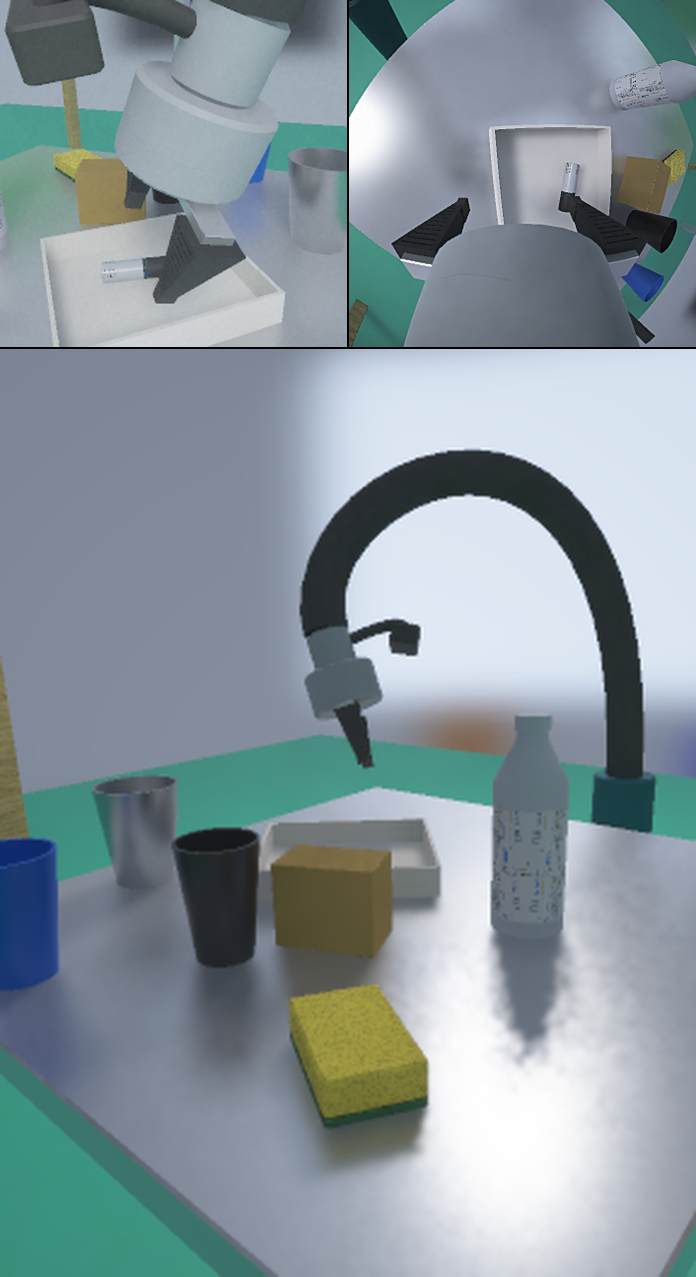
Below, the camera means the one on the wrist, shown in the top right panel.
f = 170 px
Counting only the direction the gripper points, the battery is ahead of the jaw tips by 0.09 m.
Counting only the direction the gripper points, the sponge @ (675, 164) is ahead of the jaw tips by 0.18 m.
Counting only the direction the gripper points, the block @ (644, 184) is ahead of the jaw tips by 0.10 m.
Counting only the direction the gripper points, the cup @ (653, 228) is ahead of the jaw tips by 0.06 m.
Counting only the direction the gripper points, the bottle is ahead of the jaw tips by 0.08 m.
Relative to the jaws, the side-to-side position of the block @ (644, 184) is 0.21 m to the right.
